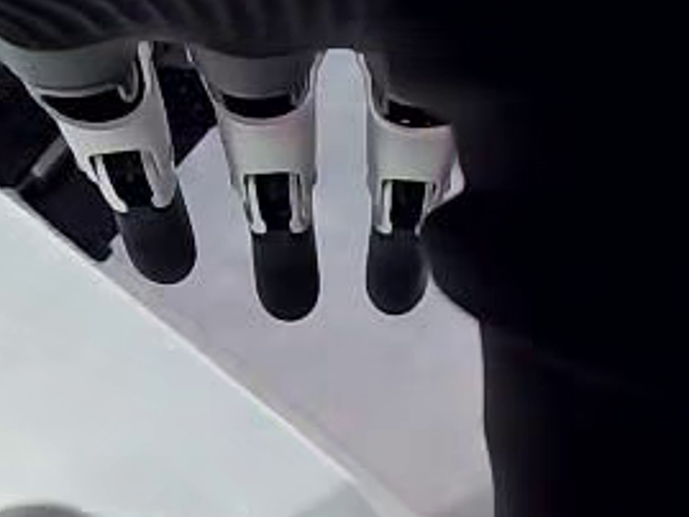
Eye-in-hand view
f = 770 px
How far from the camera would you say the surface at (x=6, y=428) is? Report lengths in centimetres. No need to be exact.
Maybe 36 cm.
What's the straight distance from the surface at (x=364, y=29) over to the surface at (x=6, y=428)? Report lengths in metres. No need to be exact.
Best guess: 0.35 m.
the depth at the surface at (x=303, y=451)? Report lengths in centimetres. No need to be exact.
It's about 44 cm away.
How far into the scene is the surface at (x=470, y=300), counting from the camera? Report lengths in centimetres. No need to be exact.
Roughly 6 cm from the viewpoint.
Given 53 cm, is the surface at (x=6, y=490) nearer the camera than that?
Yes
